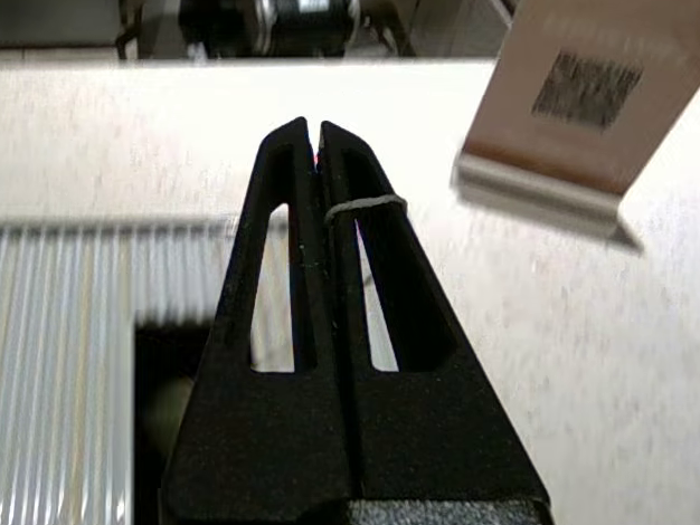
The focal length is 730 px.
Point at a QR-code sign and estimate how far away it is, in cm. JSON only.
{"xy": [590, 84], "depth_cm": 38.8}
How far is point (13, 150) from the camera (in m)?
0.425
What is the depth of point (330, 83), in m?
0.499
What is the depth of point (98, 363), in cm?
18.3
